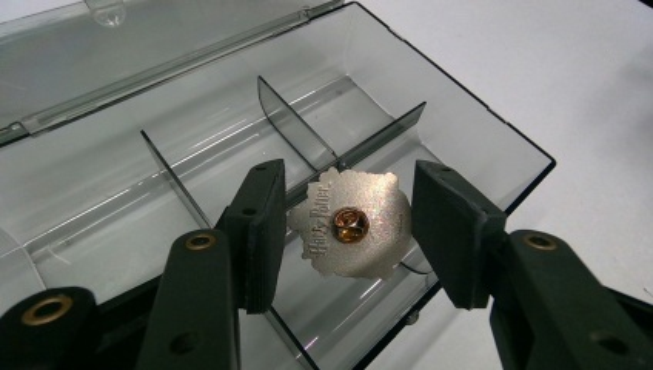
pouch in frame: False
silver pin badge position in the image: (354, 222)
